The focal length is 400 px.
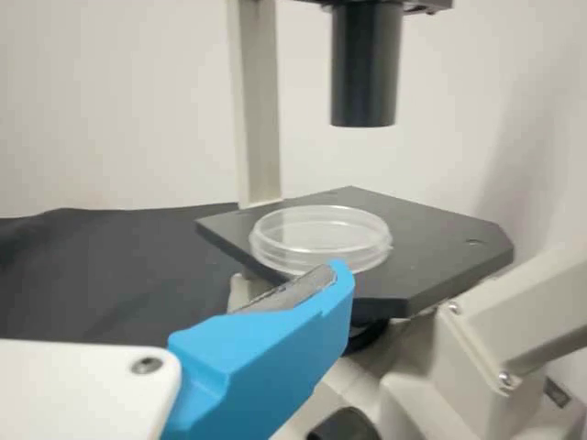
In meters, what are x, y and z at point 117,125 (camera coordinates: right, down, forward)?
(-0.308, -0.172, 0.721)

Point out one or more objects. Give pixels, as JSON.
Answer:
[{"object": "clear petri dish", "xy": [320, 237]}]

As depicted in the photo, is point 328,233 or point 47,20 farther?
point 47,20

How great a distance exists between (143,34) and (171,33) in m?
0.045

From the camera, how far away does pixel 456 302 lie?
0.207 metres

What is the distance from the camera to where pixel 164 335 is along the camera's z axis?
41.1 centimetres

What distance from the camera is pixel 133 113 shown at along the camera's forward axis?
71.5cm

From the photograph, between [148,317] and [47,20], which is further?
[47,20]

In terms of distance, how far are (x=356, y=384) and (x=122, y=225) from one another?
1.688 feet

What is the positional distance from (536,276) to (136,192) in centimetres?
72.1

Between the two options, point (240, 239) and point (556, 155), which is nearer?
point (240, 239)

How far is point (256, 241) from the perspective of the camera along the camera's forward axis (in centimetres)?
24.4

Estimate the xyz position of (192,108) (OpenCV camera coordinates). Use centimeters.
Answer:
(-17.5, -20.2, 71.9)

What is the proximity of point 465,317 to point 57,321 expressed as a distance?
42.4cm

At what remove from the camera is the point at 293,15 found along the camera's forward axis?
60.6 cm

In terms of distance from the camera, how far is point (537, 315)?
0.569 feet

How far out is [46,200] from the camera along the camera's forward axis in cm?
75.9

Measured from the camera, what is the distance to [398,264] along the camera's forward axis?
233 mm
